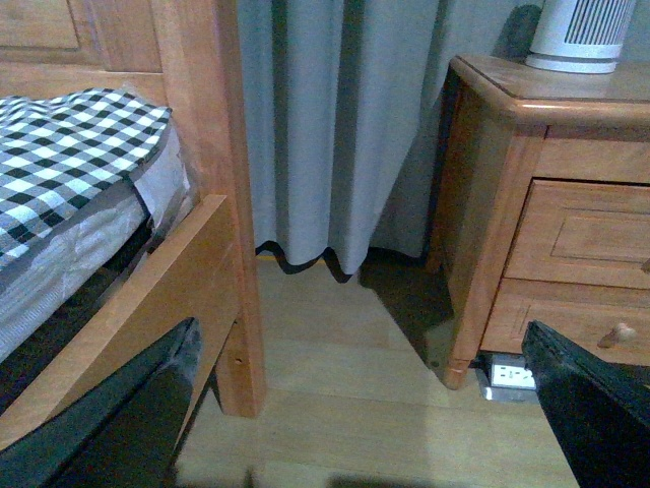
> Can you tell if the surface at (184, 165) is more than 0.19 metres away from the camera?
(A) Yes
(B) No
A
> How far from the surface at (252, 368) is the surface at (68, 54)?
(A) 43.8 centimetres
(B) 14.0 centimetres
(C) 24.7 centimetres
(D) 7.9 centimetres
A
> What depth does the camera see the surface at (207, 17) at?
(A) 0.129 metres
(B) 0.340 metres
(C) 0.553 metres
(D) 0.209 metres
B
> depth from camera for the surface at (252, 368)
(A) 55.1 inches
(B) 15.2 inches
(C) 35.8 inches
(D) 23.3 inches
D
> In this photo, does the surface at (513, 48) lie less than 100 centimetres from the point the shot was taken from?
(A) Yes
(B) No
A
